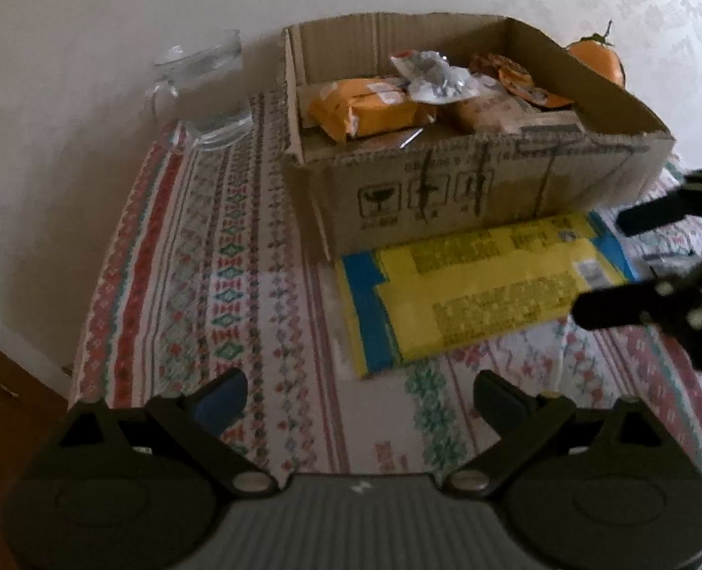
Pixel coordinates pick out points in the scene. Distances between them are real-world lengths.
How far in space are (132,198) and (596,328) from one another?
0.345 m

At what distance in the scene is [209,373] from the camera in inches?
6.92

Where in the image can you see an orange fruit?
(594, 55)

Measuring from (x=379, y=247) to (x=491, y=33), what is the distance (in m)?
0.315

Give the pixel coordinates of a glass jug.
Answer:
(202, 92)

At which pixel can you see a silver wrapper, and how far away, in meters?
(433,77), 0.239 meters

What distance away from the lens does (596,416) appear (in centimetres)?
7.7

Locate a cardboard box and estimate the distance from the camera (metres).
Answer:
(464, 190), 0.177 metres

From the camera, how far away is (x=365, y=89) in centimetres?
24.1

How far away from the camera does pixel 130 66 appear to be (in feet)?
0.958

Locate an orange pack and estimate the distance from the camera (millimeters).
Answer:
(366, 109), 232 millimeters

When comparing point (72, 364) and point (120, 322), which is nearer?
point (120, 322)

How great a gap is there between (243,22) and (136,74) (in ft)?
0.423

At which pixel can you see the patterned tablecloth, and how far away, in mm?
(226, 268), 216 mm

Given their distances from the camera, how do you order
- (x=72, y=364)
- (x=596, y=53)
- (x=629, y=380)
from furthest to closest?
(x=72, y=364), (x=596, y=53), (x=629, y=380)

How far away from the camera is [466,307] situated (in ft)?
0.569

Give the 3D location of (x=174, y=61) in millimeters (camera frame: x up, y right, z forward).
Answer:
(182, -145, 236)

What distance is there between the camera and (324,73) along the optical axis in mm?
341

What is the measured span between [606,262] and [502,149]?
0.096 metres

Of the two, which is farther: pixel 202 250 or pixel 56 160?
pixel 56 160

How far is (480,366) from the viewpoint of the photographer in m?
0.164

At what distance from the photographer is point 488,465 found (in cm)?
6.2

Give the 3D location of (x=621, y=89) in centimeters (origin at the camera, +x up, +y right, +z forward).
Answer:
(15.2, 20.9, 19.8)
